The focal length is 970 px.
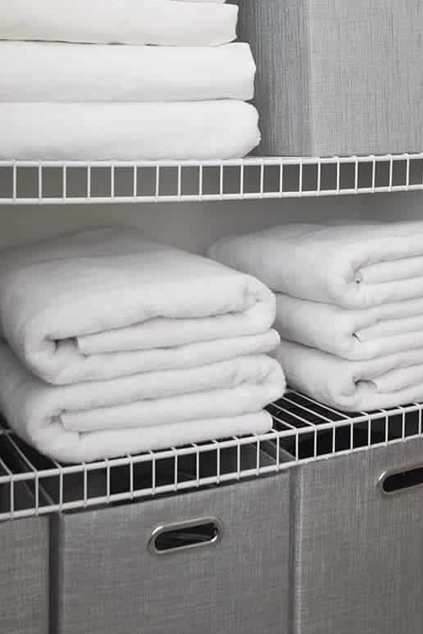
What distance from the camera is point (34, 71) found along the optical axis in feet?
3.38

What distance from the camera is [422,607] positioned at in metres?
1.30

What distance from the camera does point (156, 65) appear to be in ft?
3.56

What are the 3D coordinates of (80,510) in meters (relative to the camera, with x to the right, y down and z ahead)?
(-0.14, 0.20, 1.11)

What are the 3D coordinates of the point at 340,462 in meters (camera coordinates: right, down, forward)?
(0.16, 0.17, 1.21)

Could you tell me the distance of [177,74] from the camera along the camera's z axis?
3.59 feet

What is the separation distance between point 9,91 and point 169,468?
47 cm

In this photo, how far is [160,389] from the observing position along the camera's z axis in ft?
3.69

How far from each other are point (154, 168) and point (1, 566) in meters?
0.51

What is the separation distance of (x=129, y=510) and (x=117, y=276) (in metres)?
0.26

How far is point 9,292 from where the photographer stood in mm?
1151

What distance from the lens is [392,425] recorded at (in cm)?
130

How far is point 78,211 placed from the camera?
58.0 inches

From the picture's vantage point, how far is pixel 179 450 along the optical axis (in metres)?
1.12

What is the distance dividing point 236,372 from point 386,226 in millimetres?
305

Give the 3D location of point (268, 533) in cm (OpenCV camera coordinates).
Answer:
(7, 25, 118)

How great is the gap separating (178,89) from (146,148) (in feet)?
0.26

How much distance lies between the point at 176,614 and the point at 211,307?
1.10 ft
